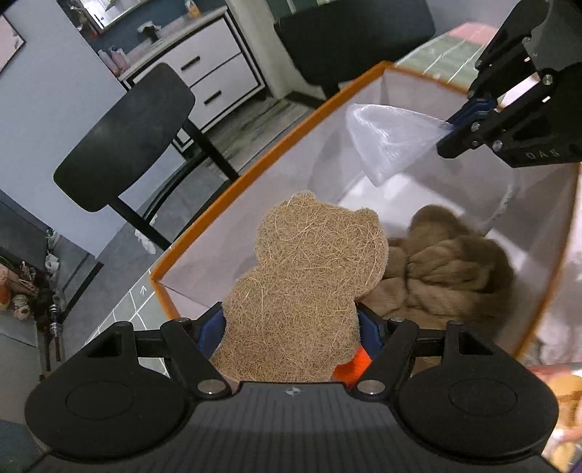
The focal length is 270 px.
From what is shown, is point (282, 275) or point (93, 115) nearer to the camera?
point (282, 275)

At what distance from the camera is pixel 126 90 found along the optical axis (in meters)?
1.108

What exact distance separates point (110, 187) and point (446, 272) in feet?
2.355

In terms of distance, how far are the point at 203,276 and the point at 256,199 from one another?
0.082 meters

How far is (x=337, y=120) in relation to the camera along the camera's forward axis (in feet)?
0.767

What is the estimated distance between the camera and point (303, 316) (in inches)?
4.99

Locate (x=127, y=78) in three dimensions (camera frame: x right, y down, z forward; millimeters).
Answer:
(-937, -932, 1112)

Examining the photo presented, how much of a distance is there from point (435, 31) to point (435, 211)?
0.640 metres

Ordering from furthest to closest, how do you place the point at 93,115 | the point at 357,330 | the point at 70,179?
the point at 93,115 → the point at 70,179 → the point at 357,330

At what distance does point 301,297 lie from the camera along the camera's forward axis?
0.132 meters

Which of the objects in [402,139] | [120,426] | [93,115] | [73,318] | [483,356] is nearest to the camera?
[120,426]

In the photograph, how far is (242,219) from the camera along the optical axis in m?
0.225

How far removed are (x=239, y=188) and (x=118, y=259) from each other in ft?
5.777

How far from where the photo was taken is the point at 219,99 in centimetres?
159.5

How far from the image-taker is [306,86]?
5.331 ft

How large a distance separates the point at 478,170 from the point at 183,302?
12.12 inches

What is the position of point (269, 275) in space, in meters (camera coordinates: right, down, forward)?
(-0.012, 0.017, 0.139)

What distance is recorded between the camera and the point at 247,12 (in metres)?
1.183

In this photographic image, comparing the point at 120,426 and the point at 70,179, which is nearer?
the point at 120,426

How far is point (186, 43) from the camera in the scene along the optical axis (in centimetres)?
119.7

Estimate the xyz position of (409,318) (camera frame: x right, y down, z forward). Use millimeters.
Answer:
(86, 55, 181)

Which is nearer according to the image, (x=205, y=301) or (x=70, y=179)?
(x=205, y=301)

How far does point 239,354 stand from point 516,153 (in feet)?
0.555
